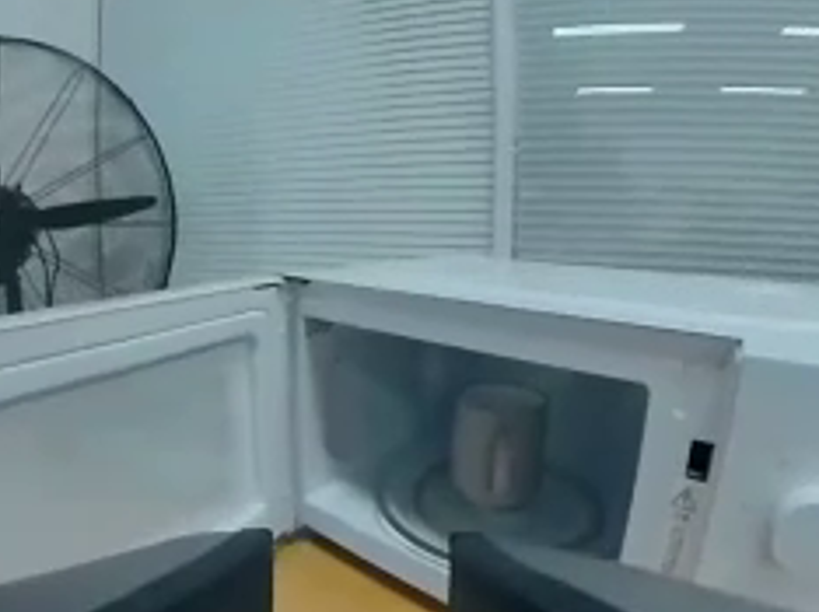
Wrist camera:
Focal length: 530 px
The breadth of the pale cup is about 7.7 cm.
The pale cup is at a depth of 41.6 cm.
